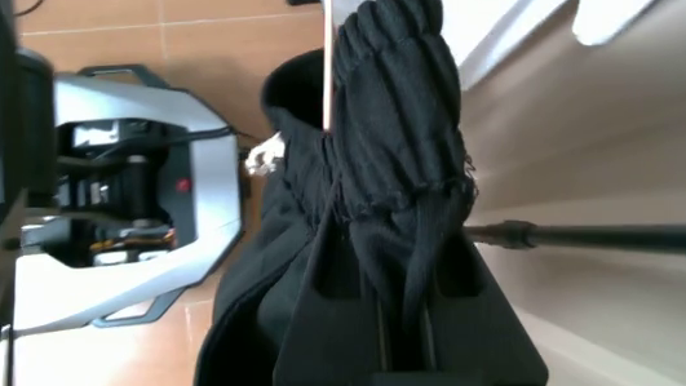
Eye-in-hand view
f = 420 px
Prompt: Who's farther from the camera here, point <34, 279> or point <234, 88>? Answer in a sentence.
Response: Seen from the camera, of point <34, 279> and point <234, 88> the further one is point <234, 88>.

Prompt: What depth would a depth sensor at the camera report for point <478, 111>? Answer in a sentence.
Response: The z-distance from the camera to point <478, 111> is 109.8 cm.

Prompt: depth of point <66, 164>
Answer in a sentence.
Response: The camera is separated from point <66, 164> by 89.9 cm.

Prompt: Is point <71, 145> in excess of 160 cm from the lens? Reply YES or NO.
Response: NO

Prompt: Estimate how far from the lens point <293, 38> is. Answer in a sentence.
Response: Seen from the camera, point <293, 38> lies at a depth of 122.6 cm.

